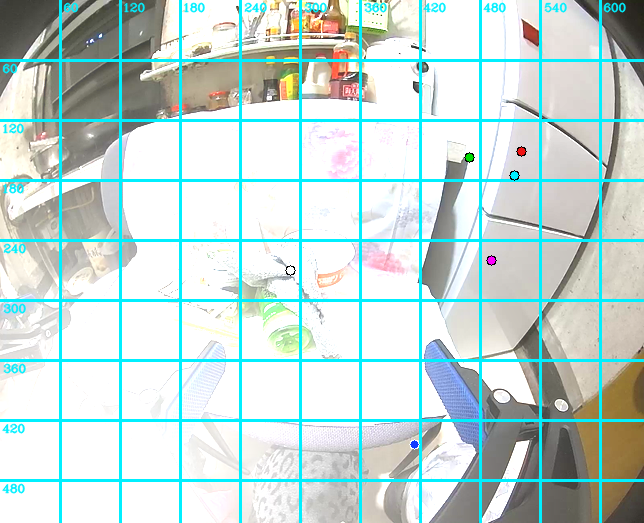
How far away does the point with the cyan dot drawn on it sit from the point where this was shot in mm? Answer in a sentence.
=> Its depth is about 382 millimeters.
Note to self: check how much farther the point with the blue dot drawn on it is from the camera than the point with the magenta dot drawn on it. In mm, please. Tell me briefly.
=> 88 millimeters more distance.
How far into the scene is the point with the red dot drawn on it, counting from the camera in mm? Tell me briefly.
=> 345 millimeters from the camera.
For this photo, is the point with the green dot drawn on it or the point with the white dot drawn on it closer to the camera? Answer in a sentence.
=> The point with the white dot drawn on it, it seems.
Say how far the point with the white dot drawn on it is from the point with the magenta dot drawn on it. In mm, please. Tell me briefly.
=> Around 497 millimeters.
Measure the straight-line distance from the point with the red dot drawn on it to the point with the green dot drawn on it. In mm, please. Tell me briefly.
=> Estimated: 166 millimeters.
